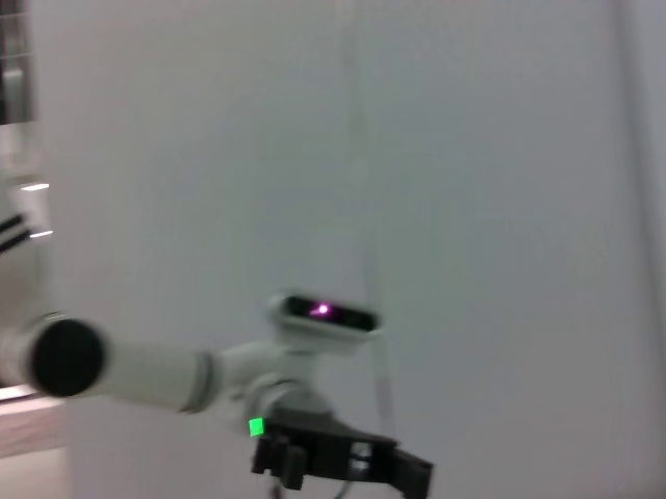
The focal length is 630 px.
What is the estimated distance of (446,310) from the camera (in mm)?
822

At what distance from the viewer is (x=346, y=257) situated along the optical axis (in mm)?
818

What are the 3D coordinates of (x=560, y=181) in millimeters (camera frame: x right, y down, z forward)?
(290, -92, 835)

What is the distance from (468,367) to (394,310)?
0.121 meters

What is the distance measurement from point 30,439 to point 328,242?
387.9 cm

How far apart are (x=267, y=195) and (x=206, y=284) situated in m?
0.138

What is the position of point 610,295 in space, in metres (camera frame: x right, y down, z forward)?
(0.354, 0.058, 0.832)

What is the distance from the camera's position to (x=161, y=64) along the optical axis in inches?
32.10

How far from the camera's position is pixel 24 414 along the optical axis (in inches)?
158.81

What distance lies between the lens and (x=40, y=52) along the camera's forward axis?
80.1 centimetres

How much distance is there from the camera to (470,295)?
824 mm

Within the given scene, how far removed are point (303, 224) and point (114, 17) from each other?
0.357 m

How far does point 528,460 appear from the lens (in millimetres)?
814

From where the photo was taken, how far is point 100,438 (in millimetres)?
776

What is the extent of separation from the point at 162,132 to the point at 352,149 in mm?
244

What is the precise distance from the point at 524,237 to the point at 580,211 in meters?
0.080

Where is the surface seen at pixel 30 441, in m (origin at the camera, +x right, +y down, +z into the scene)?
(-1.930, 1.188, 3.969)

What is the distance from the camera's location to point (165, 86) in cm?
81.4
